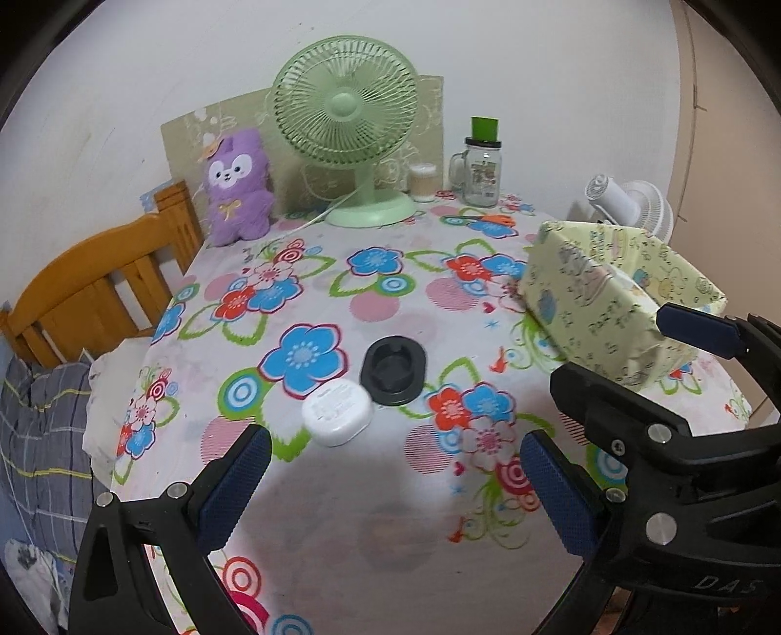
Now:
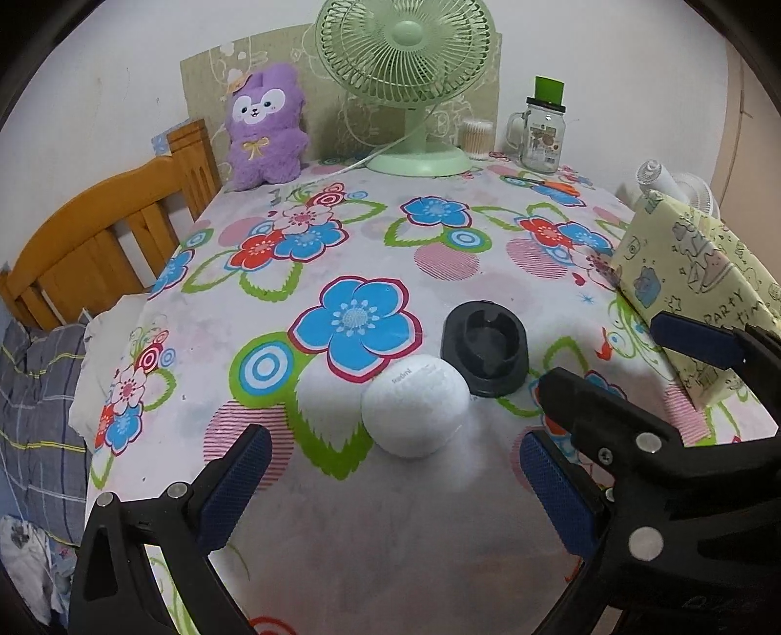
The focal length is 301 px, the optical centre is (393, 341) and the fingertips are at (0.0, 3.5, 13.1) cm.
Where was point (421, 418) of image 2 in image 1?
[334, 420]
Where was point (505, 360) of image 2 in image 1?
[399, 379]
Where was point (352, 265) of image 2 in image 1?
[303, 315]
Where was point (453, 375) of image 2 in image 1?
[359, 391]
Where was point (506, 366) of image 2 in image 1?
[402, 383]
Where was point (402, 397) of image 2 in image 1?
[323, 406]
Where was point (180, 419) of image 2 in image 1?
[184, 430]
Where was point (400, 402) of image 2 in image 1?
[322, 410]
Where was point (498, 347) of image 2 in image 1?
[405, 369]
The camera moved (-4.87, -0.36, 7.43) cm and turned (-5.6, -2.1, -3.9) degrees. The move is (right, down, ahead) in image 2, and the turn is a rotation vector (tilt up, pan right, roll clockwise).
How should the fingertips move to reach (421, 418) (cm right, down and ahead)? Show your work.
In image 1: (334, 420)
Lens distortion: small
Corrected for the turn = (334, 420) rotated by (5.6, 2.1, 3.9) degrees = (342, 385)
Parallax in x = 342 − 421 = -79 px
Pixels from centre = 342 − 393 = -51 px
Depth = (focal length × move right − pixels from centre × move ahead) / parallax = (301 × (-4.87) − (-51) × 7.43) / (-79) = (-1465.87 − (-378.93)) / (-79) = -1086.94 / (-79) = 13.8 cm
Right of the camera = (x − centre x) × depth / focal length = (421 − 393) × 13.8 / 301 = 1.3 cm
Down from the camera = (y − centre y) × depth / focal length = (418 − 341) × 13.8 / 301 = 3.5 cm
From the fingertips = (right, down, depth) − fingertips = (1.3, 3.5, 13.8) − (0.0, 3.5, 13.1) = (1.3, 0.0, 0.7) cm
Between the fingers? maybe
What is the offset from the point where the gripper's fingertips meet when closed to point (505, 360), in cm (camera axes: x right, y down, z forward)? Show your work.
In image 1: (399, 379)
Lens distortion: small
Corrected for the turn = (399, 379) rotated by (5.6, 2.1, 3.9) degrees = (408, 350)
Parallax in x = 408 − 505 = -97 px
Pixels from centre = 408 − 393 = 15 px
Depth = (focal length × move right − pixels from centre × move ahead) / parallax = (301 × (-4.87) − 15 × 7.43) / (-97) = (-1465.87 − 111.45) / (-97) = -1577.32 / (-97) = 16.3 cm
Right of the camera ≈ 6.4 cm
Down from the camera ≈ 1.1 cm
From the fingertips = (right, down, depth) − fingertips = (6.4, 1.1, 16.3) − (0.0, 3.5, 13.1) = (6.4, -2.4, 3.2) cm
Between the fingers? no
